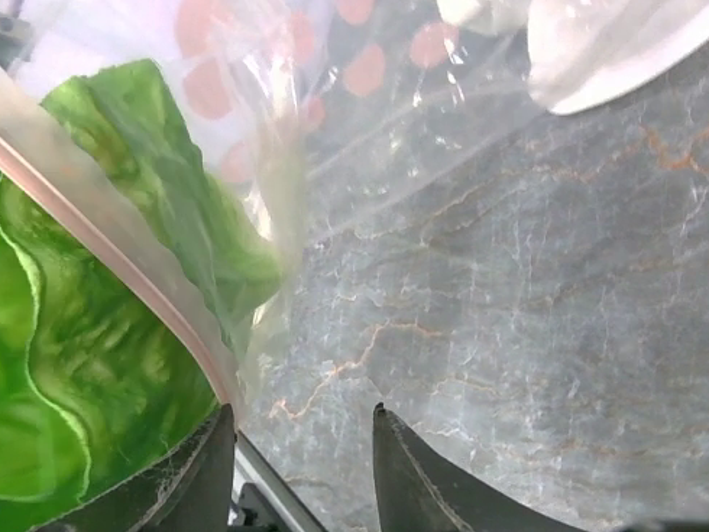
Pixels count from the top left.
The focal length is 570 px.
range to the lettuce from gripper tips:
0.073 meters
